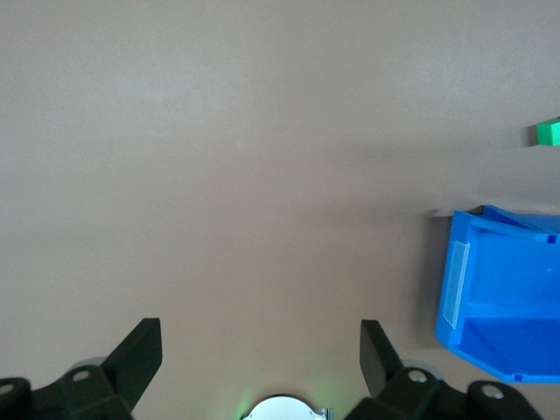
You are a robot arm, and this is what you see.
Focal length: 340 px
distance the surface at <231, 92> and the surface at <143, 223>
[millimetres] Roughly is fine. Write numbers in words.
Two hundred seventy-eight millimetres.

what is distance of the surface at <198, 115> to the camera
[millimetres] Roughly is fine. Write numbers in words.
Five hundred fifty-seven millimetres.

quick check: the surface at <193, 71> or the surface at <470, 317> closer to cam?
The surface at <193, 71>.

distance camera the surface at <143, 223>
[millimetres] Roughly is fine. Write numbers in words.
Six hundred six millimetres.

Is the surface at <295, 377> nearer the camera than the surface at <355, 210>, or is it the reverse?
The surface at <355, 210>.

What's the 3D distance the surface at <193, 71> to the surface at <198, 115> (millimetres)? Roughly is fine. Write numbers in words.
Sixty-eight millimetres.

